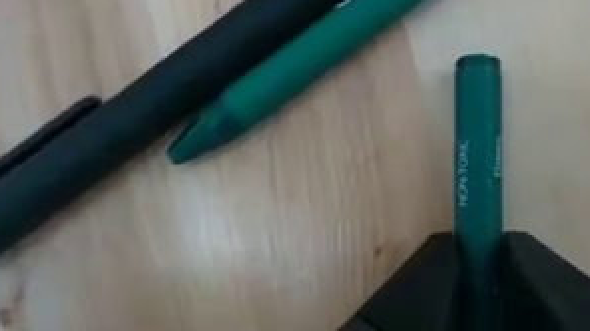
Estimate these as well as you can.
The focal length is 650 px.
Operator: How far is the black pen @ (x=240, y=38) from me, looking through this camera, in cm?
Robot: 10.0
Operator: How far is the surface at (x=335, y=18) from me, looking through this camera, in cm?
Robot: 9.9
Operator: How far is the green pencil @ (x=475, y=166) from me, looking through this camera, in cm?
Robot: 9.4
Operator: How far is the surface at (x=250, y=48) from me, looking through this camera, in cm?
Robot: 10.0
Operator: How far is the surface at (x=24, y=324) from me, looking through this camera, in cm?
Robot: 10.8
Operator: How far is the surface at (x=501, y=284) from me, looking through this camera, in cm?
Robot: 9.4
